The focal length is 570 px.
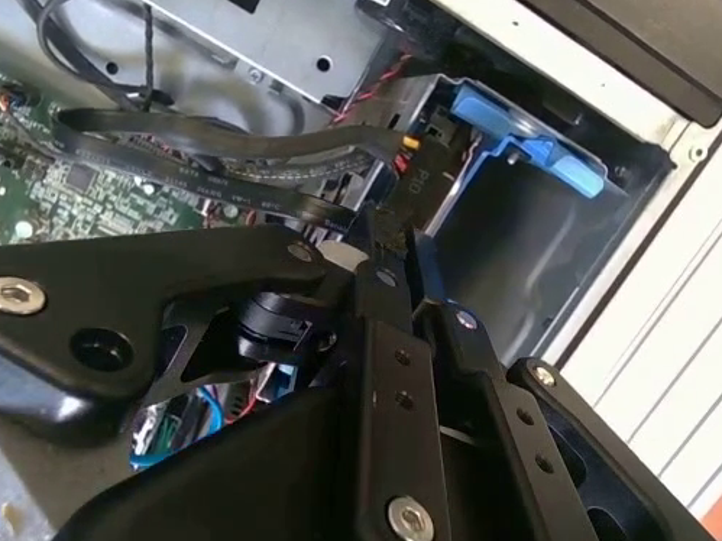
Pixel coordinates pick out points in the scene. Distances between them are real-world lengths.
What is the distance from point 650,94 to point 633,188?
0.093 ft

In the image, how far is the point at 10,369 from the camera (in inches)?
2.51

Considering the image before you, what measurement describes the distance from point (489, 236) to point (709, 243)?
18.7 centimetres

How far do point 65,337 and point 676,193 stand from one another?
0.501ft

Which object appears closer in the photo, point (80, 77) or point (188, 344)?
point (188, 344)

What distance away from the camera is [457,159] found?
0.542ft

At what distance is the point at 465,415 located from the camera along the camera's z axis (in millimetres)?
99

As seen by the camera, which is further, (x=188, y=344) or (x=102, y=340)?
(x=188, y=344)

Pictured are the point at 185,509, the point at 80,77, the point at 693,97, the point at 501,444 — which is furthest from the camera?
the point at 80,77

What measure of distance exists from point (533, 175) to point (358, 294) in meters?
0.151

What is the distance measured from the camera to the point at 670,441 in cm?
39.0

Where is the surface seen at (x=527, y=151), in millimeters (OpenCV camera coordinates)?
(52, -37, 176)

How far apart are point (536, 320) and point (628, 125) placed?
0.225 ft

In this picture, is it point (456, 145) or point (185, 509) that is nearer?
point (185, 509)

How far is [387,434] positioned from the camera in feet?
0.244

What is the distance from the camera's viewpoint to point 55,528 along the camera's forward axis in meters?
0.060

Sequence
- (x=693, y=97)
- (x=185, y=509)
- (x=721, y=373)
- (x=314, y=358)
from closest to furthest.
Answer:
(x=185, y=509), (x=314, y=358), (x=693, y=97), (x=721, y=373)

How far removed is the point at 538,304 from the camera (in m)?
0.190

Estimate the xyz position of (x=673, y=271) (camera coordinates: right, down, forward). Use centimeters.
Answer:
(19.4, 0.0, 35.0)

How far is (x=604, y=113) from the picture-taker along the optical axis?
14.5cm

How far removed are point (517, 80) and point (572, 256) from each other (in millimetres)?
61

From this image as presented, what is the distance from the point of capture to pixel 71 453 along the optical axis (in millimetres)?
67

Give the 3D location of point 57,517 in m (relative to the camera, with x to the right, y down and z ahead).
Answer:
(-0.032, 0.026, 0.061)
